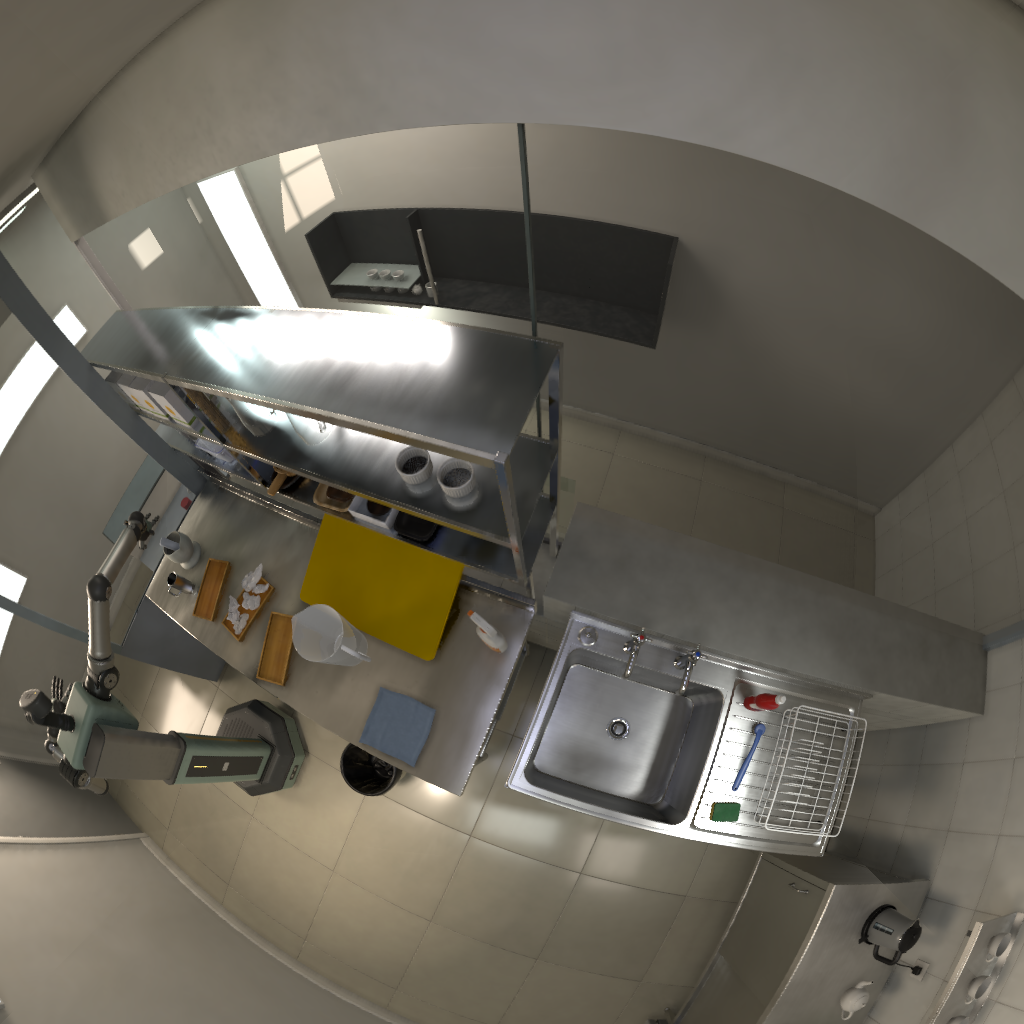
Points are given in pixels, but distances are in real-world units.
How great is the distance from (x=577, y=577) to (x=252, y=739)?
1.841 metres

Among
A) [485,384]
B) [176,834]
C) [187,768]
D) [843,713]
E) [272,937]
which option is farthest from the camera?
[176,834]

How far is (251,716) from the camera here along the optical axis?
6.299 feet

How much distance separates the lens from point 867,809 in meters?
1.387

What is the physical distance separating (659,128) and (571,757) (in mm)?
1778

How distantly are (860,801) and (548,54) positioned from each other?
305.4cm

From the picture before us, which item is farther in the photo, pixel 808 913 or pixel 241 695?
pixel 241 695

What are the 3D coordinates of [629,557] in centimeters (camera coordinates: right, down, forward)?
(38.8, 15.0, 141.3)

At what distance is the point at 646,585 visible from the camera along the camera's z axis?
1.364 metres

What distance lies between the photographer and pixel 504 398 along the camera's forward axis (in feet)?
2.451

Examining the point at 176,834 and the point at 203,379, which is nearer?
the point at 203,379

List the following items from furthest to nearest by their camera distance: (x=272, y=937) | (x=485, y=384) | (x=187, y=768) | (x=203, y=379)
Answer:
(x=272, y=937), (x=187, y=768), (x=203, y=379), (x=485, y=384)

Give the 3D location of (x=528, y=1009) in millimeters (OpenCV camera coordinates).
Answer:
(89, 2692, 1267)

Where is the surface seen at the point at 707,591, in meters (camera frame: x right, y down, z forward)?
(0.643, 0.261, 1.334)

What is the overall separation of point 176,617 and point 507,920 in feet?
7.300

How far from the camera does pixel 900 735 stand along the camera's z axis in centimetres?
142.6

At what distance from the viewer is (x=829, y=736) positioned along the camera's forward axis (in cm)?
113.4

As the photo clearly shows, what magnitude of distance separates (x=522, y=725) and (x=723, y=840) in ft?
4.029

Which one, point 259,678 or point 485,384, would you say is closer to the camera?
point 485,384

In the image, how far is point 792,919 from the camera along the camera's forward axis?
95.4 cm

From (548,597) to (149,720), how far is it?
3.039m

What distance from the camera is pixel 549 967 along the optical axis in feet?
4.633

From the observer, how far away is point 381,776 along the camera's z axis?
1.981m
